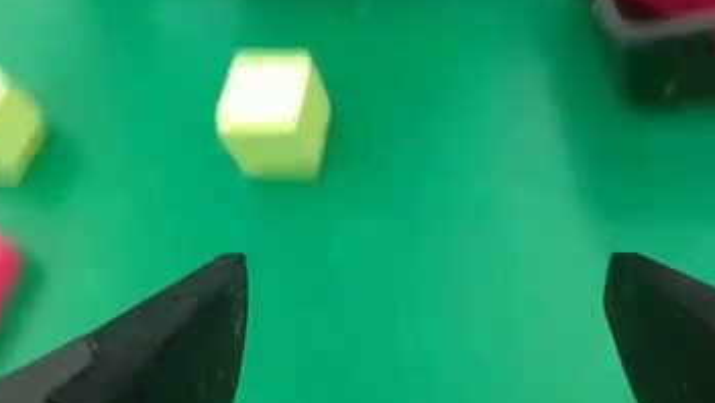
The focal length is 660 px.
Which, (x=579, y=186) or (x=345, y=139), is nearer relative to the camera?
(x=579, y=186)

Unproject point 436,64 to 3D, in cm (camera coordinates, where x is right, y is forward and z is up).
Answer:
(2.9, 24.3, 5.1)

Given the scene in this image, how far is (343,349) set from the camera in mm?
196

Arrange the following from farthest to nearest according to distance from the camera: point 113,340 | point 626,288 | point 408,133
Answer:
point 408,133
point 626,288
point 113,340

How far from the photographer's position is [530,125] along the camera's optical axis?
0.719ft

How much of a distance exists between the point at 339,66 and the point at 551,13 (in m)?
0.082

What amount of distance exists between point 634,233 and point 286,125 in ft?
0.361

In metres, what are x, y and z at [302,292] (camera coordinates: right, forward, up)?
(-0.017, 0.209, -0.028)

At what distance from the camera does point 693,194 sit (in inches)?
7.59

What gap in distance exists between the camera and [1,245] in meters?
0.232

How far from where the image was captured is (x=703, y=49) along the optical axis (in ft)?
0.570

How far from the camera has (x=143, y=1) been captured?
1.000 feet

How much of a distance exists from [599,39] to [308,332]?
14.2 cm

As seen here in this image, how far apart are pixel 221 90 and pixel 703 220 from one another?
17.8cm

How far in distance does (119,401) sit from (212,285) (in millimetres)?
29

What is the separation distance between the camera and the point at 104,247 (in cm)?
23.7

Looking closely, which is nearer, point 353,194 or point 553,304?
point 553,304

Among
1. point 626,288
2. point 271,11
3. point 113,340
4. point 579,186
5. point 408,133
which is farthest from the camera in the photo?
point 271,11

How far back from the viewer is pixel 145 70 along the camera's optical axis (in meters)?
0.280

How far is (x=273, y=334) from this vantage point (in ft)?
0.670

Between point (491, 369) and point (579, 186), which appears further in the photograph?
point (579, 186)

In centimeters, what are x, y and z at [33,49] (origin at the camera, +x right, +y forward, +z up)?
(-15.2, 30.6, 7.1)
